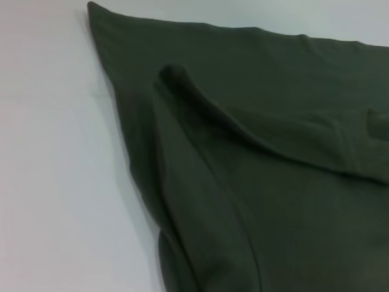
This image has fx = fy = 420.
the spot at pixel <26, 141> or the spot at pixel <39, 71> in front ... The spot at pixel <26, 141>.
the shirt at pixel <273, 184> camera range ... 31.8 cm.
depth at the spot at pixel <146, 278> ... 23.0 cm.
the spot at pixel <107, 158> depth (from camera) ... 29.1 cm.
the spot at pixel <106, 189> depth ... 27.1 cm.
sensor-to-spot at pixel <185, 269> distance ... 24.0 cm.
the spot at pixel <163, 6> depth ... 50.3 cm.
